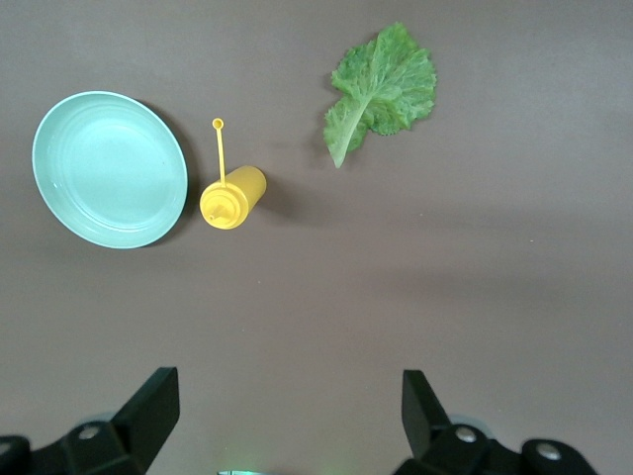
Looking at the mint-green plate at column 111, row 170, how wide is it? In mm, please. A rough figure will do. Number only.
200
